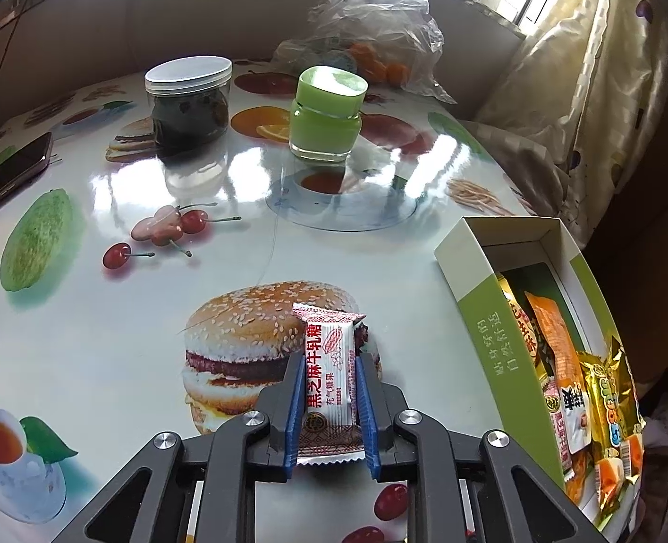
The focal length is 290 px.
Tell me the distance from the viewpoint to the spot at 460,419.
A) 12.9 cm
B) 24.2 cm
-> A)
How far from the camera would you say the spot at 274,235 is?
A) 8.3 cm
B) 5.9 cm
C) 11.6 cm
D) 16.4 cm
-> D)
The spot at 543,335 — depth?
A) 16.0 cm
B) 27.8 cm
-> A)
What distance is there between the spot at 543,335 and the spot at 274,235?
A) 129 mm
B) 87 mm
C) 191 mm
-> C)
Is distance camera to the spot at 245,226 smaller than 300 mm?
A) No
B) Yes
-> B)
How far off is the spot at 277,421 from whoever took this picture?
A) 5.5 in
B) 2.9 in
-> B)
